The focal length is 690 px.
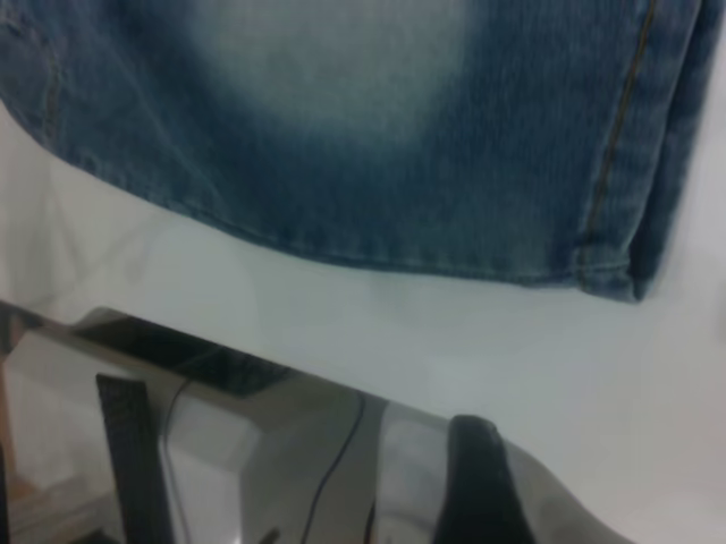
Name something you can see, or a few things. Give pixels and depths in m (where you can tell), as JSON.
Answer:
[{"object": "dark upright bar", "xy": [132, 455], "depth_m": 1.202}, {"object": "cable", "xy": [340, 455]}]

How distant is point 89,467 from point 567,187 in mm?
1283

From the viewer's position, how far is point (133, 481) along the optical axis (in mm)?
1211

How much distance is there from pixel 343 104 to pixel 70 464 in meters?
1.276

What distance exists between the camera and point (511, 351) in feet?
0.961

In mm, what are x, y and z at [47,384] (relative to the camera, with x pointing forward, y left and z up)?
(1375, 613, -211)

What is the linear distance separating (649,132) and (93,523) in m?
1.319

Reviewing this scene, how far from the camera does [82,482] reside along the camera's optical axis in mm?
1350

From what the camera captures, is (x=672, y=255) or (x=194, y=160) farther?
(x=194, y=160)

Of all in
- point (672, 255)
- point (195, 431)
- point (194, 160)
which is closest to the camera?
point (672, 255)

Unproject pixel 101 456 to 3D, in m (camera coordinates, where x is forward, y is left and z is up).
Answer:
(1.285, 0.472, -0.330)

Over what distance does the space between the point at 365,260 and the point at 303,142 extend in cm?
6.6

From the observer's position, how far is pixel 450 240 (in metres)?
0.281

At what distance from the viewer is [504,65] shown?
0.847 feet

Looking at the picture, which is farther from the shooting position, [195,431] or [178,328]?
[195,431]

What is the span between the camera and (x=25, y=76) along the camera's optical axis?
17.98 inches

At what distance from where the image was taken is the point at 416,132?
0.285 m

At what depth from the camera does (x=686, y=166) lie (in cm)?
23.7
